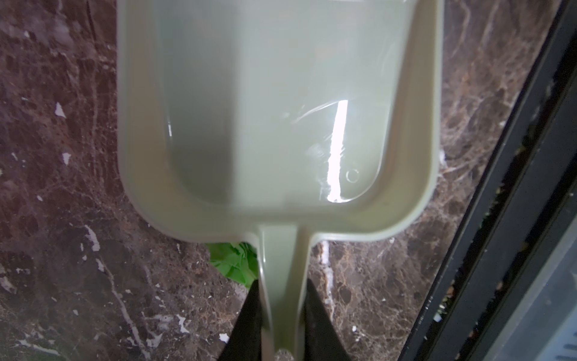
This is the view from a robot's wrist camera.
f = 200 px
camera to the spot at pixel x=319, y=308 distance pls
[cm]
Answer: 7.4 centimeters.
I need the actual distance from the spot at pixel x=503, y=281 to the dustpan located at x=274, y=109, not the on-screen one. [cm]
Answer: 18.5 centimeters.
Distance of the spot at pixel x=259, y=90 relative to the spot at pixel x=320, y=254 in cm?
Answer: 10.6 centimeters.
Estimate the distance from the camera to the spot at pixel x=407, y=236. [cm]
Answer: 13.2 centimeters.
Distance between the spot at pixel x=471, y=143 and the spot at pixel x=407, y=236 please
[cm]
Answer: 6.2 centimeters.
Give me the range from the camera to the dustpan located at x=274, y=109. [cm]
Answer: 10.1 centimeters.
